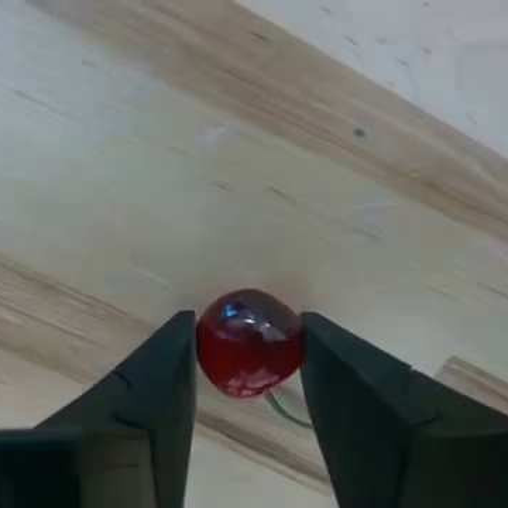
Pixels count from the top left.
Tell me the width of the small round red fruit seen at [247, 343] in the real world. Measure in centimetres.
approximately 2.4 cm
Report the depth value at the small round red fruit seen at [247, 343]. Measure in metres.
approximately 0.099 m
